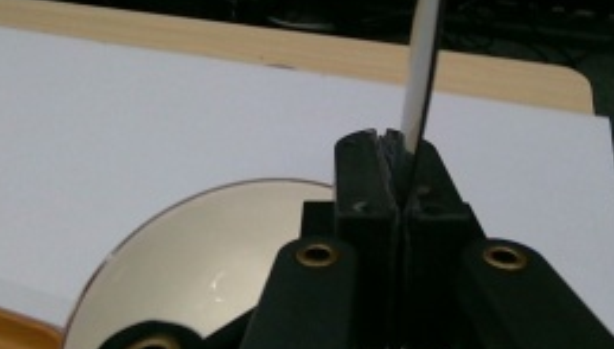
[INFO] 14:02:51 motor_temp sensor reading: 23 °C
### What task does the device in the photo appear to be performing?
Holding a thin, shiny object near a bowl

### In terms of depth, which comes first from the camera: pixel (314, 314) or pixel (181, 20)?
pixel (314, 314)

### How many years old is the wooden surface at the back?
Its age cannot be determined from the photo

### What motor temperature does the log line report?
23 °C

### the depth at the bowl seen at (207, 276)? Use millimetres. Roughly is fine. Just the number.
201

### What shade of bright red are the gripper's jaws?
They are not red; they are black

